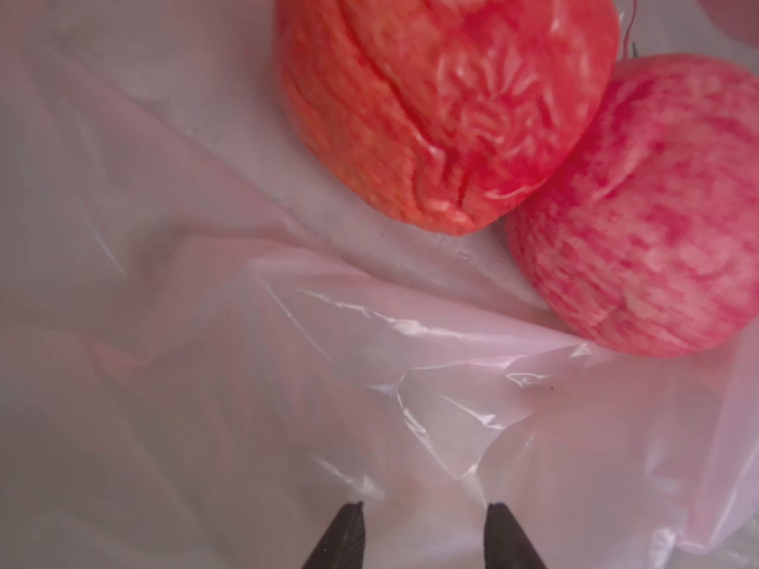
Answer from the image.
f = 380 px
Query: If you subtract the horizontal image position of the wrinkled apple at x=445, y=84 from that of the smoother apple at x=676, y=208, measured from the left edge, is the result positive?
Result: yes
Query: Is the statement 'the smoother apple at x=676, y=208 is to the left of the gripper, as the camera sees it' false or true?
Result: false
